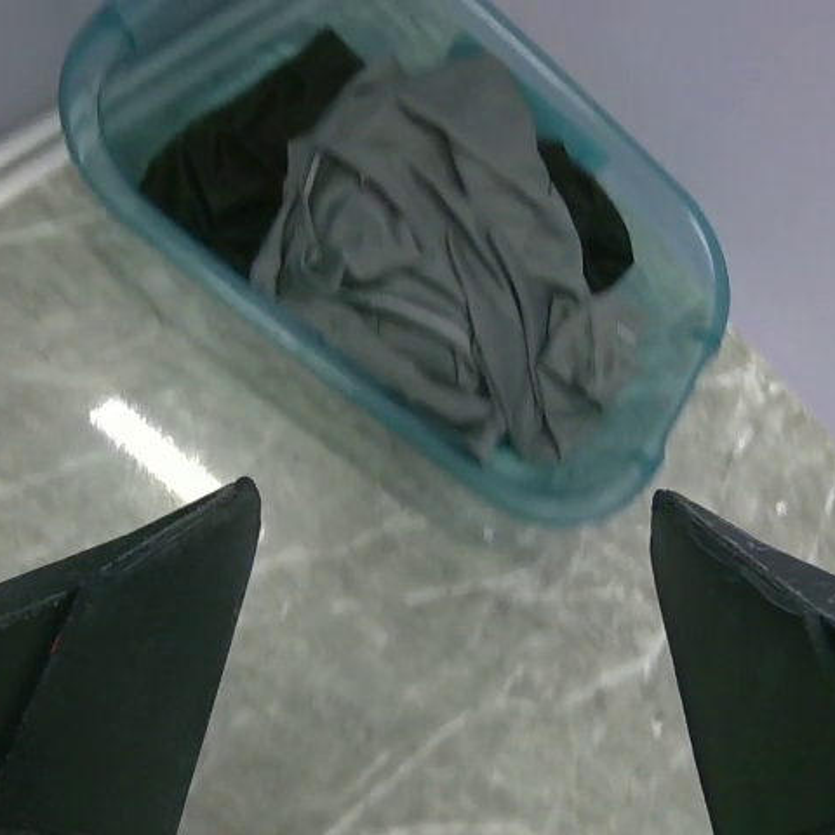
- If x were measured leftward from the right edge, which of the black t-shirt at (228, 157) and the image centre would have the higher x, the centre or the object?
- the object
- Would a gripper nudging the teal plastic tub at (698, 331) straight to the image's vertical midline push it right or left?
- left
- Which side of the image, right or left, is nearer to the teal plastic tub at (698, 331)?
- right
